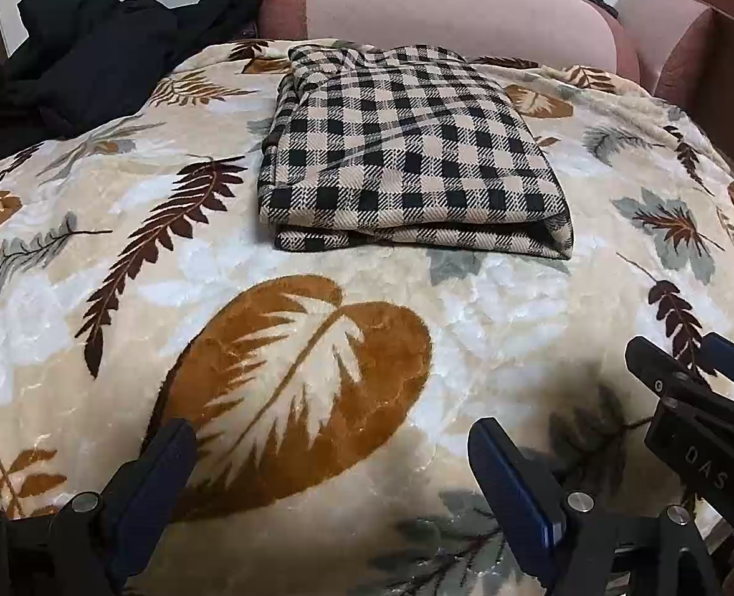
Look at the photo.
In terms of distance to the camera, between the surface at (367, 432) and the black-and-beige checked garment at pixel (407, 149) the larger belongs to the black-and-beige checked garment at pixel (407, 149).
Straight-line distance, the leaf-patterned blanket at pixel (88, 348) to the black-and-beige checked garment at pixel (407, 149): 22.3 centimeters.
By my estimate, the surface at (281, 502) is 14.1 centimeters from the camera.
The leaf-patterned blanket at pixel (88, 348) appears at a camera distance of 17.2 centimeters.
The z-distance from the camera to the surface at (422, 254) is 24.0 centimeters.
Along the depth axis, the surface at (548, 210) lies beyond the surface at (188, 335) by 3.1 centimeters.
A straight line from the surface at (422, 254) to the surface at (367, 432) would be 12.1 centimeters long.
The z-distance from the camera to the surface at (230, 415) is 16.0 centimeters.
